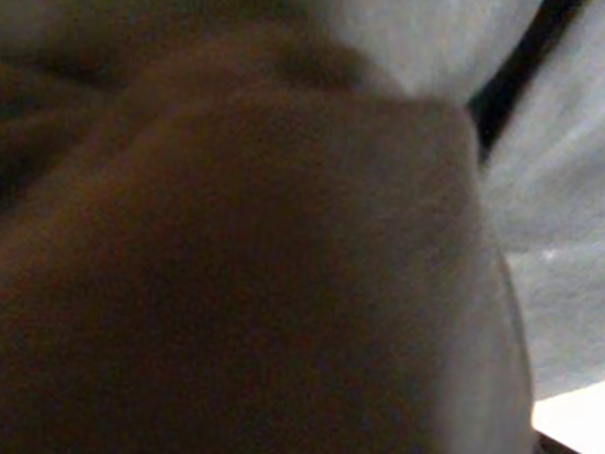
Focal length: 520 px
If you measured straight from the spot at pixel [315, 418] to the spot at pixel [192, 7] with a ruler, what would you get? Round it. That's roughly 0.08 m.
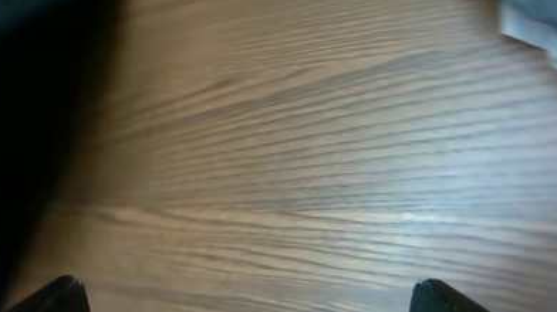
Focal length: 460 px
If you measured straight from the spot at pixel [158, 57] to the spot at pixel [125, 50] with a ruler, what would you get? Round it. That's roughly 0.05 m.
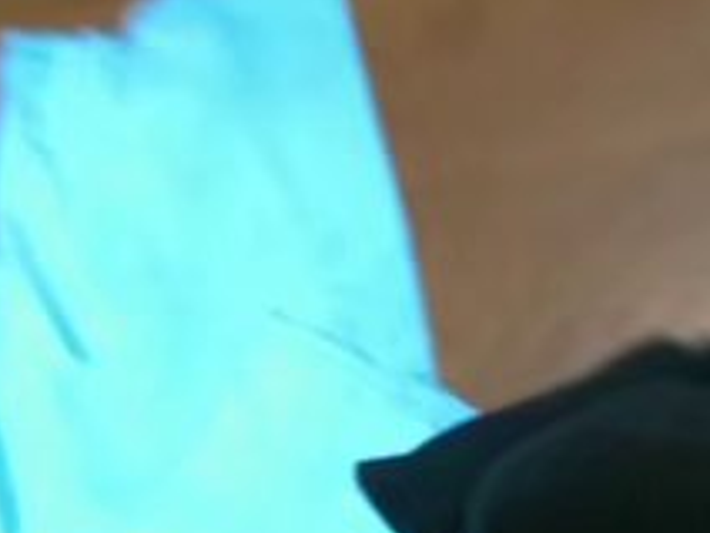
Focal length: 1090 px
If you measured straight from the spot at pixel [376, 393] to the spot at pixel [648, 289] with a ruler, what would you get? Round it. That's roughly 0.15 m.
